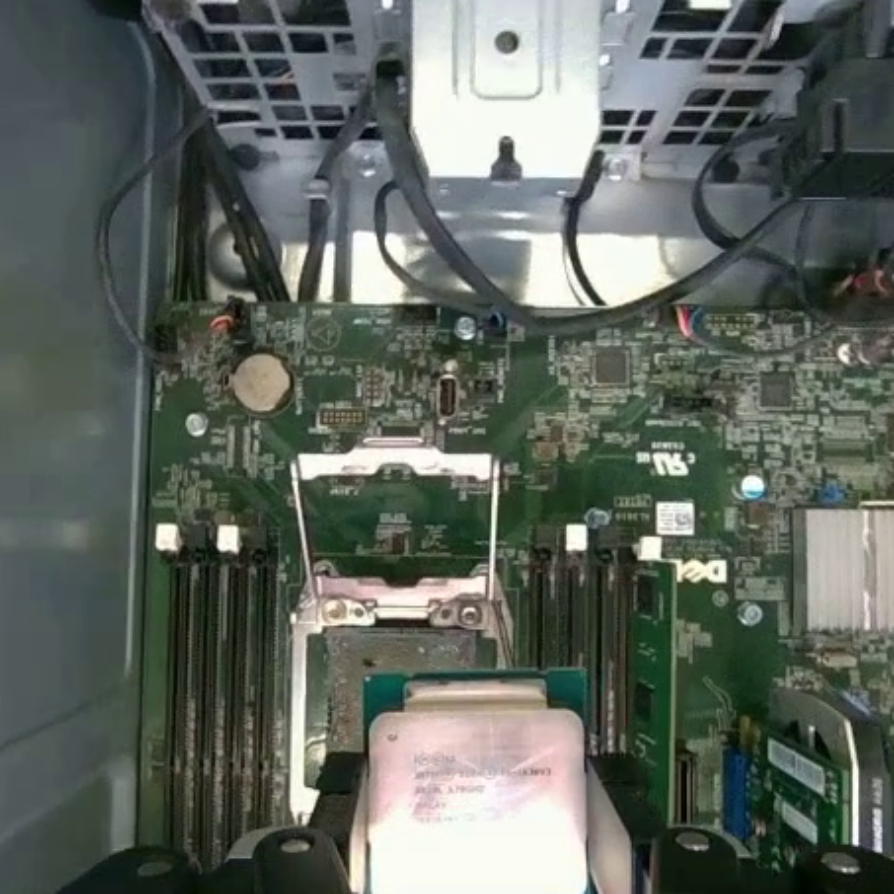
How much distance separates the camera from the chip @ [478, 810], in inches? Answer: I'd say 6 in.
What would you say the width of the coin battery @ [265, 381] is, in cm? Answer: The coin battery @ [265, 381]: about 2 cm.
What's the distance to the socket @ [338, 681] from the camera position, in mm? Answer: About 267 mm from the camera.
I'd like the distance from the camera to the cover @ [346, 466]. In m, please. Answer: The camera is 0.23 m from the cover @ [346, 466].
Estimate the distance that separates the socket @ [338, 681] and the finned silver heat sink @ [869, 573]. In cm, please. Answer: 18 cm or so.
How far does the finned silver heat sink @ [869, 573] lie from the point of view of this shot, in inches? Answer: 10 in.
